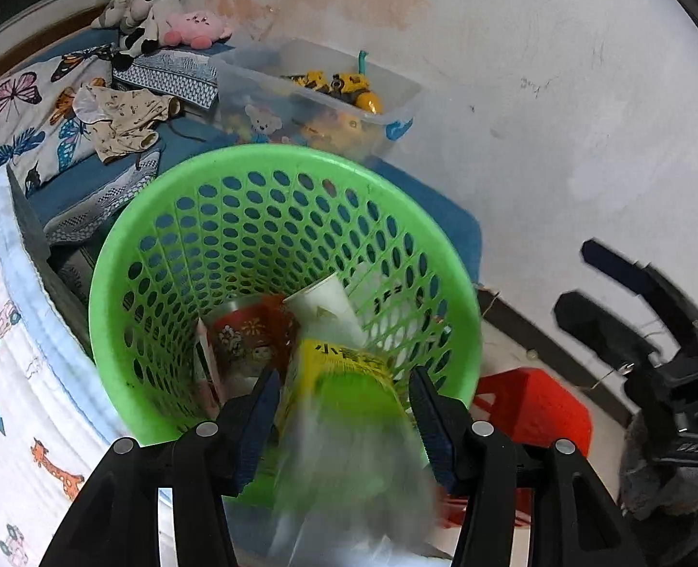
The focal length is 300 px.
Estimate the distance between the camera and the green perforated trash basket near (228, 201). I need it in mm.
245 mm
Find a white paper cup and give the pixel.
(324, 303)
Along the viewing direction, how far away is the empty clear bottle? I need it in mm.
I don't see any empty clear bottle in this image.
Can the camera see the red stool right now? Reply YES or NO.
YES
